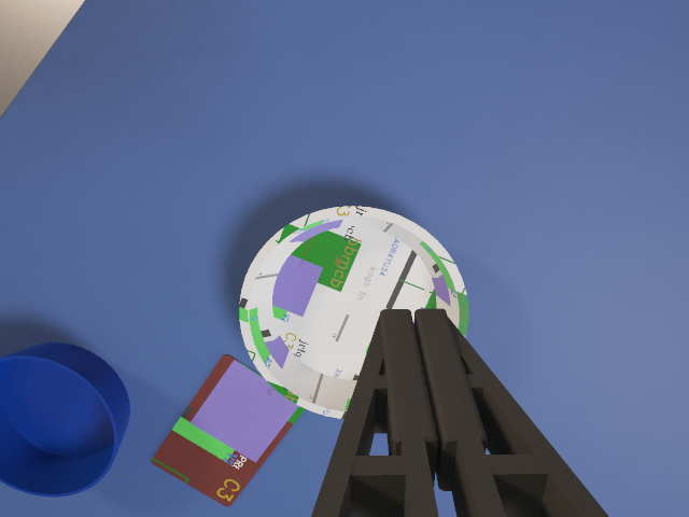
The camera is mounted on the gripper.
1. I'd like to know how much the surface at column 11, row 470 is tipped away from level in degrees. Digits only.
79
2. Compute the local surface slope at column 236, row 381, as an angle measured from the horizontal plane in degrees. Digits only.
0
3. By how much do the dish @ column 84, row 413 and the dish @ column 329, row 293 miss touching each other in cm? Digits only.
7.7
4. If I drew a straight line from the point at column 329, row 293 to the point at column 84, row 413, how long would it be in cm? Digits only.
15.8
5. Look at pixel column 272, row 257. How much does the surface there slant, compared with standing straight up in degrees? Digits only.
28
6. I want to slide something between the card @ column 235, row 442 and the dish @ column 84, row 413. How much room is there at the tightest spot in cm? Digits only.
2.0
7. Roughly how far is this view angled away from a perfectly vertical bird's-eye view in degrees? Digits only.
16
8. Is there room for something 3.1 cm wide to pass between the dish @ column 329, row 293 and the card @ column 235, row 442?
No
